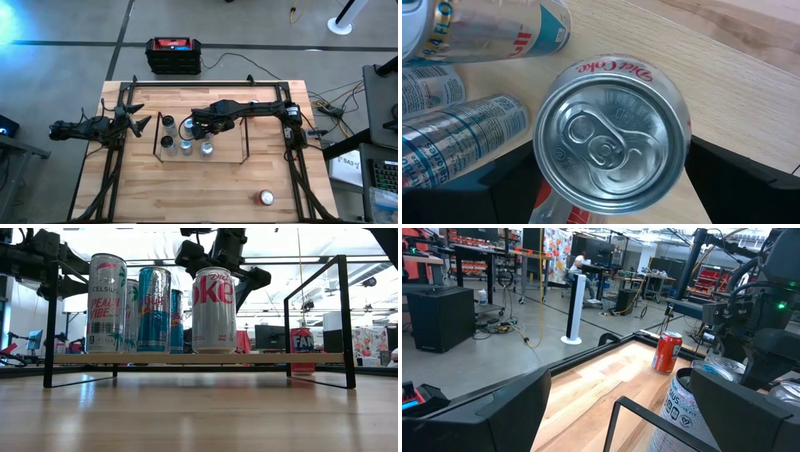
My hand camera: how far up or down to the Diet Coke can at (611, 146) from my aim in cm?
1.5 up

Tell me the distance between the camera and the Diet Coke can at (611, 146). Give it in cm.
8.0

Give the horizontal offset in the image from the fingertips to the Diet Coke can at (611, 146). Give it in cm.
0.6 left

